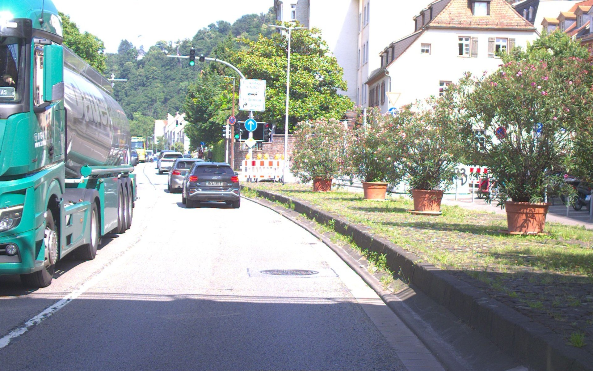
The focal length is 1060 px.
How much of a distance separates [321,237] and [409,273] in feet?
30.3

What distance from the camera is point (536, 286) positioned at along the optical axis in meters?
10.4

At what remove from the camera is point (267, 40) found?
2919 inches

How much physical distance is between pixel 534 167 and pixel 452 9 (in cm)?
5391

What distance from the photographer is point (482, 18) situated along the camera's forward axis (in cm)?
7071

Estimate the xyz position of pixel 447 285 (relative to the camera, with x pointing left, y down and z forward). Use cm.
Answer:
(-155, 104, 1070)

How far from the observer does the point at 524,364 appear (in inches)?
293

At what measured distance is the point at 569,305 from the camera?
8780 mm

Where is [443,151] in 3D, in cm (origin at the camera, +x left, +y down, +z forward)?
(-354, -70, 2507)

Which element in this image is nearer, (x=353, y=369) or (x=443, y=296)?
(x=353, y=369)

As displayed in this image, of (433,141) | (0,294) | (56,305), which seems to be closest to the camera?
(56,305)

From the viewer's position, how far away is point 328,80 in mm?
72398

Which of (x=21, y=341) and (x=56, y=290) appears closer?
(x=21, y=341)

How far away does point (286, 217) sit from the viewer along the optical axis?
29751mm

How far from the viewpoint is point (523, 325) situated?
7.70m

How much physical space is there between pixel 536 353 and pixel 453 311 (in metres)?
3.03

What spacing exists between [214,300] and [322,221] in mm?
13873

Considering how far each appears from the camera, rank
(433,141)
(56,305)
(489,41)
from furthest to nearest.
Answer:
(489,41), (433,141), (56,305)

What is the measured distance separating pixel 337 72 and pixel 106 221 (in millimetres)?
56720

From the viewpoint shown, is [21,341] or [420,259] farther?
[420,259]

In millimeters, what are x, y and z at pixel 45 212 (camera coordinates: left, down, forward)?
(2918, 353, 12397)

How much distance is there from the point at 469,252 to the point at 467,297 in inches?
186

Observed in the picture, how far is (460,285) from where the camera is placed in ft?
33.6
